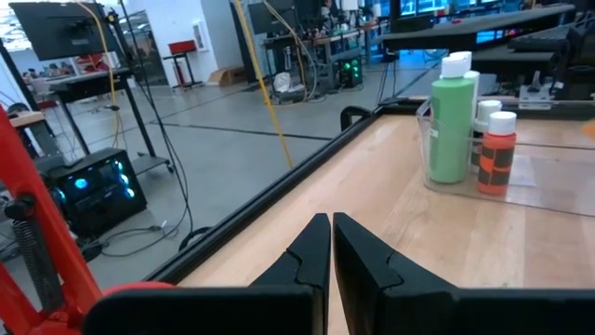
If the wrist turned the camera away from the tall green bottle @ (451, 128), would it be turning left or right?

left

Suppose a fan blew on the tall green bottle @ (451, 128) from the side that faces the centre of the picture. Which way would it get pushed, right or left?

right

